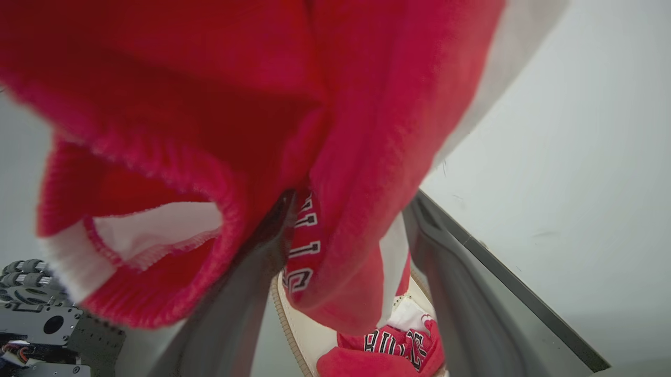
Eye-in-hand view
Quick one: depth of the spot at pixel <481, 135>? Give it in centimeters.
Approximately 54 cm.

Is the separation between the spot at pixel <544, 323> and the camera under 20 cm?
No.

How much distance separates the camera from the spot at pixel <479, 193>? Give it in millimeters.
Approximately 590 mm.

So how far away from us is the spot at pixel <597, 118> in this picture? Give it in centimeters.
Approximately 37 cm.

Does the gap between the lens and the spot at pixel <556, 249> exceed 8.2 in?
Yes.

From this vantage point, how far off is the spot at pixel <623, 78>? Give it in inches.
Approximately 13 in.

